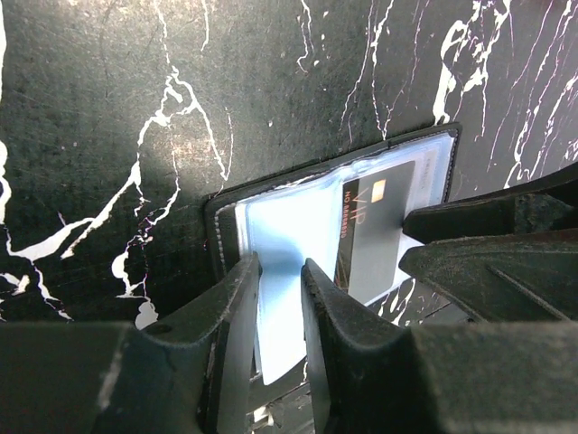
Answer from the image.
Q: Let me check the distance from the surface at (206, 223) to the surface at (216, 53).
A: 6 centimetres
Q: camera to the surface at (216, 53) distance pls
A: 11 centimetres
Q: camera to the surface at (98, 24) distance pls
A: 9 centimetres
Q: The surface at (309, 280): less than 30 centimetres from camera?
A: Yep
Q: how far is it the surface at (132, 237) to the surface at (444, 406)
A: 11 centimetres
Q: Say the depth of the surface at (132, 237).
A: 12 centimetres
